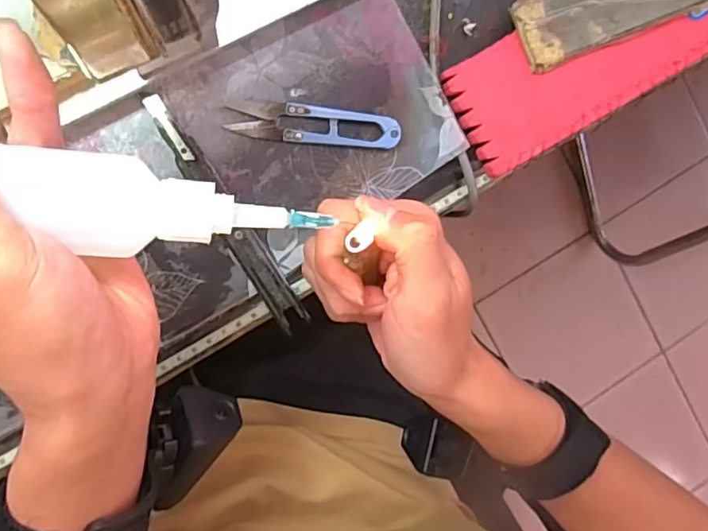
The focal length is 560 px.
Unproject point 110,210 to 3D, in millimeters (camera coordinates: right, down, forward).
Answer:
(-83, -19, 190)

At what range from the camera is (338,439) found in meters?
0.47

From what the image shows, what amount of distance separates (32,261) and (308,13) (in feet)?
0.75

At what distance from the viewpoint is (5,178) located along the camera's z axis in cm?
17.9

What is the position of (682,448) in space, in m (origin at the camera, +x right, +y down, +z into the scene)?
(0.681, 0.372, 1.208)

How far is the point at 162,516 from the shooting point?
15.90 inches

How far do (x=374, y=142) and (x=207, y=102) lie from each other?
0.333ft

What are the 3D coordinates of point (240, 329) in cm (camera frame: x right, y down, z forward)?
(-6.9, 3.7, 34.6)

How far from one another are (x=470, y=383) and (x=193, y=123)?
210 mm

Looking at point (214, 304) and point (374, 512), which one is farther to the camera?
point (374, 512)

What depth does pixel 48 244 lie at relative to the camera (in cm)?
17.5

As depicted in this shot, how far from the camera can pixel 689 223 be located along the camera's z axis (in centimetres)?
106.4

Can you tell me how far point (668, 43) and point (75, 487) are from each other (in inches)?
16.00

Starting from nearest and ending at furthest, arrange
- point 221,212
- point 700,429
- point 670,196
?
point 221,212 → point 670,196 → point 700,429

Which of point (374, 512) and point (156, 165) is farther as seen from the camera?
point (374, 512)

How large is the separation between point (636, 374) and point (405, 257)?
1115 millimetres

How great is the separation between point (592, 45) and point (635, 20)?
0.115ft

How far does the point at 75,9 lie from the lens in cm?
16.2

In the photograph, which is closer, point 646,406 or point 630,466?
point 630,466

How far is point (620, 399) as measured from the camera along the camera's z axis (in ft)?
3.87

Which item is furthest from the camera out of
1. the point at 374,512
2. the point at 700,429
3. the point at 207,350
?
the point at 700,429

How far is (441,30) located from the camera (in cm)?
33.7

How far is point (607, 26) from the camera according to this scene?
0.34m
